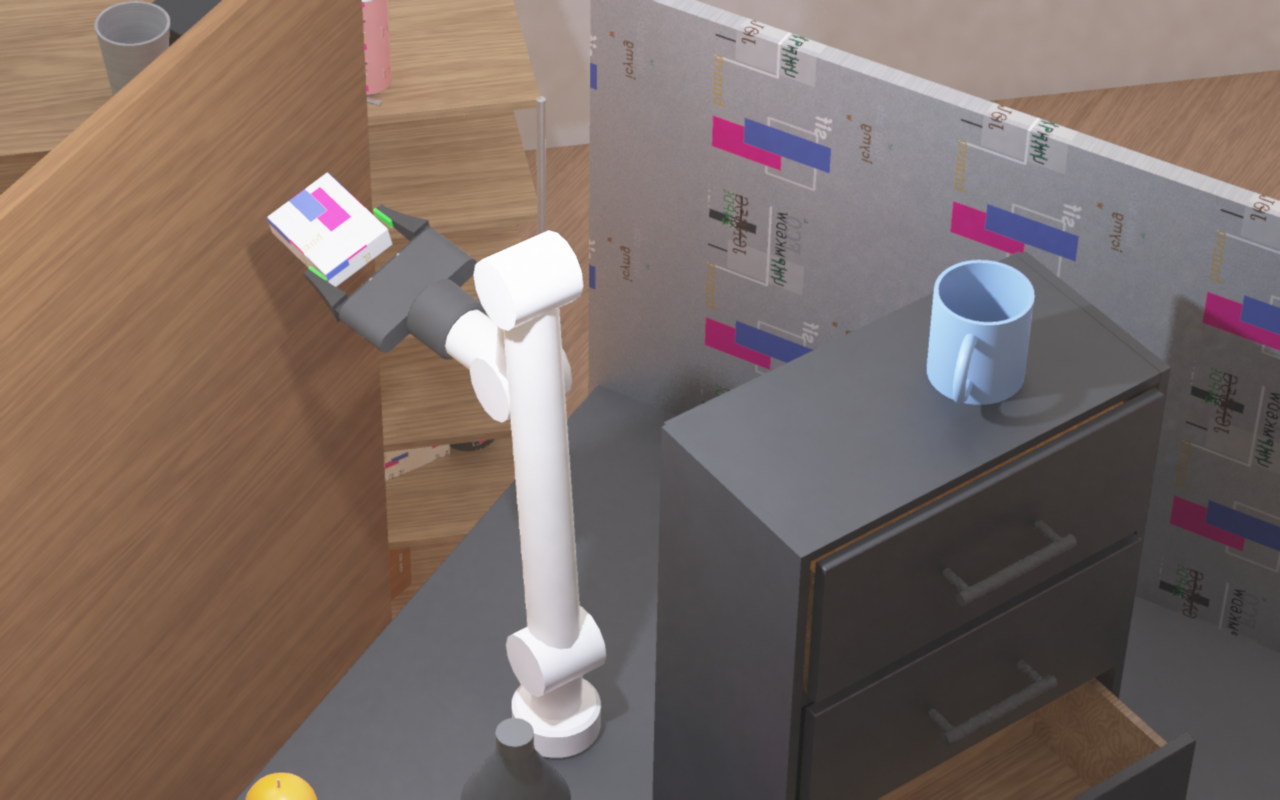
camera range gap the box at pixel (x=329, y=230) over the mug at pixel (x=980, y=332): 0.42 meters
depth of the point at (x=516, y=716): 3.09 meters
the point at (x=88, y=470) depth from viewpoint: 3.19 meters
camera range to the point at (x=939, y=592): 2.72 meters
